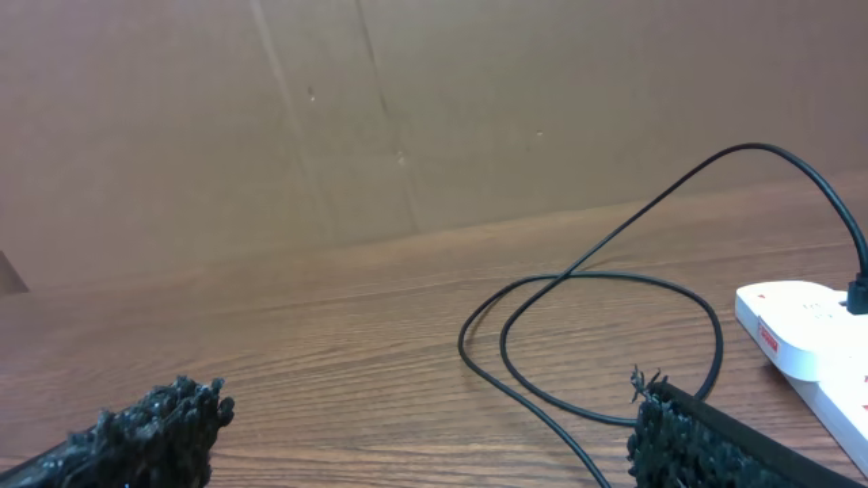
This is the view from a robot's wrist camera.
> Sideways, where's the connector compared to the fingertips?
Right by 10 in.
> How far should I advance the hand so its fingertips are level with the connector?
6 in.
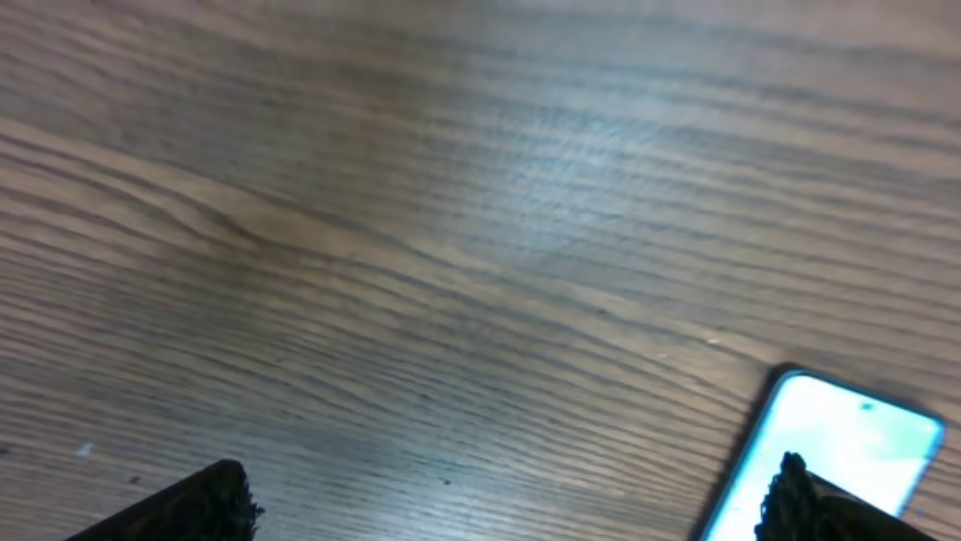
> Sideways, where's the phone compared to the fingertips?
Right by 5 in.
> How far should I advance the hand so its fingertips are level with the phone?
4 in.
